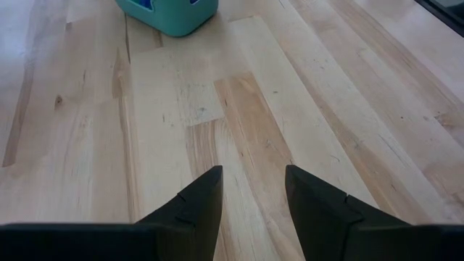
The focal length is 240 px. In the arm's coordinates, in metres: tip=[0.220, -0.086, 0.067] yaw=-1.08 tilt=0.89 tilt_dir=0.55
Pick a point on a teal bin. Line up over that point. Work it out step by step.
Teal bin: pixel (176, 17)
Where the gripper would land: (256, 212)
Offset right in the image ≈ -0.080 m
Offset up in the image ≈ 0.209 m
Image right, in the arm's axes = (cos(yaw), sin(yaw)) = (cos(-1.08), sin(-1.08)) = (0.471, -0.882)
Image up, in the arm's axes = (-sin(yaw), cos(yaw)) = (0.882, 0.471)
Move = offset right · image right + offset up · image up = -0.080 · (0.471, -0.882) + 0.209 · (0.882, 0.471) = (0.147, 0.169) m
New position = tip + move = (0.220, -0.086) + (0.147, 0.169) = (0.367, 0.083) m
Length of the move = √(0.147² + 0.169²) = 0.224 m
Lined up to begin with (within 0.02 m)? 0.224 ≥ 0.02, so no
